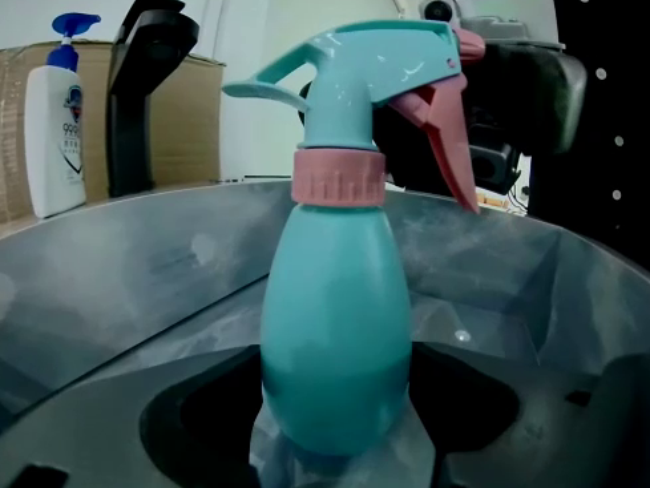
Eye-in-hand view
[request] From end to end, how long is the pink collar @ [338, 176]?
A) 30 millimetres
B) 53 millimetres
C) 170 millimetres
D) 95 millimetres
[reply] A)
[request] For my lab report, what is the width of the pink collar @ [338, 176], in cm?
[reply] 1.8 centimetres
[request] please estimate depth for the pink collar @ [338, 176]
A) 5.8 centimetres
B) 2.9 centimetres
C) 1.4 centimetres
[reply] A)
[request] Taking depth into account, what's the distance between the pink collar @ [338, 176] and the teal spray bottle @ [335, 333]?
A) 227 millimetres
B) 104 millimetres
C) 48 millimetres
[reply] C)
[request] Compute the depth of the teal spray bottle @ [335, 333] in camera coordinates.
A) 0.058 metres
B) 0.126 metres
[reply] A)
